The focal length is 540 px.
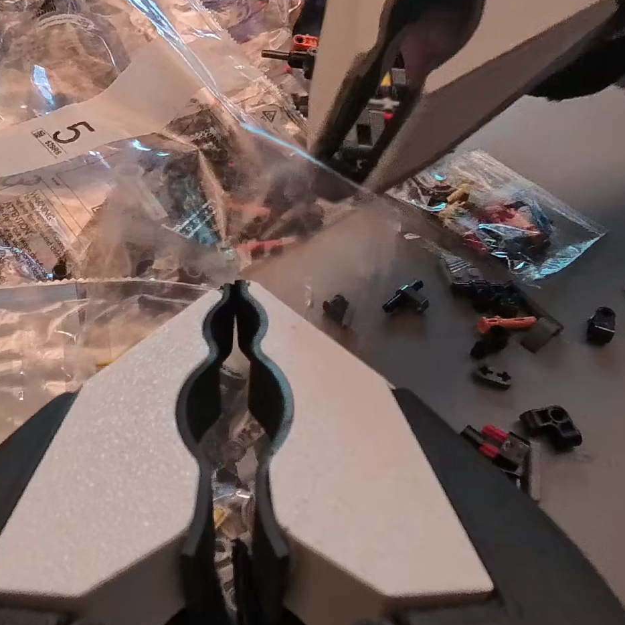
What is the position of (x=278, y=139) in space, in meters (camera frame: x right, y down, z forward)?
(-0.021, -0.091, 0.292)

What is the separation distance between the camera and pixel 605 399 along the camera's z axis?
0.232m

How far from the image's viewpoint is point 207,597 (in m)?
0.157

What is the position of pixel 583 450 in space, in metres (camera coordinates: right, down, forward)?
(0.099, 0.052, 0.216)

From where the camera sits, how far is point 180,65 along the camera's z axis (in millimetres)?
288

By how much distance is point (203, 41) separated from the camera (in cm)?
31.1

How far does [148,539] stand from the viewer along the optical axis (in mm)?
65

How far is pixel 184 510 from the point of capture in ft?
0.230

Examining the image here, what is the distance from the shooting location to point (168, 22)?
0.308m

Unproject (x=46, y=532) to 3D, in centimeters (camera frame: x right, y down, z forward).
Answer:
(-3.5, 2.9, 6.4)

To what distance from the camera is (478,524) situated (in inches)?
2.91

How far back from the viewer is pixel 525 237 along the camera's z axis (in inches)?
11.10
